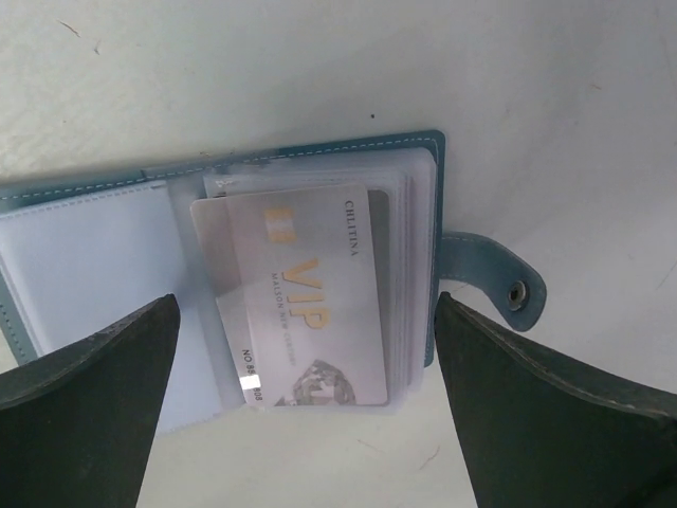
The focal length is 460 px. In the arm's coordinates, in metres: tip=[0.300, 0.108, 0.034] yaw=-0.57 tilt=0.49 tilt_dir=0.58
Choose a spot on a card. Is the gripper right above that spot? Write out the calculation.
Card: pixel (300, 230)
Where the gripper would land: (304, 305)
Gap right in the image ≈ -0.001 m
Gap up in the image ≈ 0.026 m
Image right, in the arm's axes = (cos(yaw), sin(yaw)) = (cos(-0.57), sin(-0.57)) = (0.842, -0.540)
Image up, in the arm's axes = (-sin(yaw), cos(yaw)) = (0.540, 0.842)
Move = gap right · image right + gap up · image up = -0.001 · (0.842, -0.540) + 0.026 · (0.540, 0.842) = (0.013, 0.022) m
Target = tip + move = (0.300, 0.108) + (0.013, 0.022) = (0.313, 0.130) m
Length of the move = √(0.013² + 0.022²) = 0.026 m
Lined up (within 0.02 m)? 0.026 ≥ 0.02, so no
